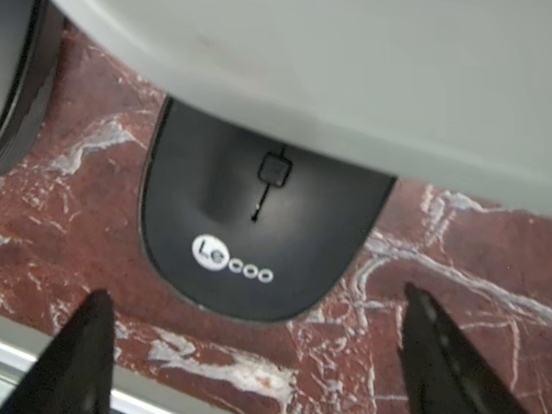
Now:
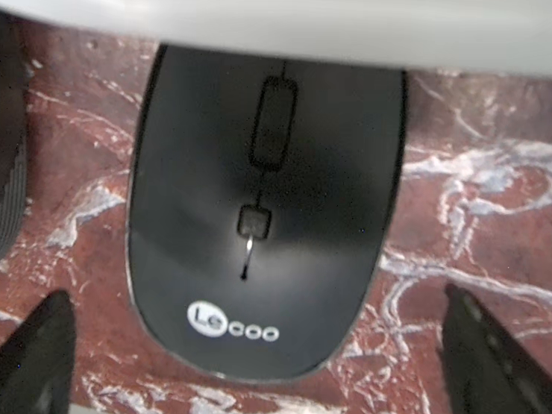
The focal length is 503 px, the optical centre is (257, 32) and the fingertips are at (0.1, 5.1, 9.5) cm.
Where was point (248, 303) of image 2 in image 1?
[252, 244]
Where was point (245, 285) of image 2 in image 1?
[253, 226]
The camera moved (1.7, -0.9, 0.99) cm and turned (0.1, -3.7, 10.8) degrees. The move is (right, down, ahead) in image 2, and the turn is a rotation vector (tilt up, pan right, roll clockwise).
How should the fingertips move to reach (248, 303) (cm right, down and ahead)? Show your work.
In image 1: (252, 244)
Lens distortion: small
Without the rotation = (252, 244) rotated by (-0.1, 3.7, -10.8) degrees = (324, 240)
Disparity in x = 324 - 248 = 76 px
Pixels from centre = 324 - 257 = 67 px
Depth = (focal length * move right - pixels from centre * move ahead) / disparity = (503 * 1.7 - 67 * 0.99) / 76 = (855.1 - 66.33) / 76 = 788.77 / 76 = 10.4 cm
Right of the camera ≈ -0.2 cm
Down from the camera ≈ 5.2 cm
From the fingertips = (right, down, depth) - fingertips = (-0.2, 5.2, 10.4) - (0.1, 5.1, 9.5) = (-0.3, 0.1, 0.9) cm
If I closed now, would that point be between the fingertips? maybe
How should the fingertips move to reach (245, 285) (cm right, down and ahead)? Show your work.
In image 1: (253, 226)
Lens distortion: small
Without the rotation = (253, 226) rotated by (-0.1, 3.7, -10.8) degrees = (322, 222)
Disparity in x = 322 - 245 = 77 px
Pixels from centre = 322 - 257 = 65 px
Depth = (focal length * move right - pixels from centre * move ahead) / disparity = (503 * 1.7 - 65 * 0.99) / 77 = (855.1 - 64.35) / 77 = 790.75 / 77 = 10.3 cm
Right of the camera ≈ -0.3 cm
Down from the camera ≈ 4.8 cm
From the fingertips = (right, down, depth) - fingertips = (-0.3, 4.8, 10.3) - (0.1, 5.1, 9.5) = (-0.4, -0.3, 0.8) cm
If I closed now, would that point be between the fingertips? maybe
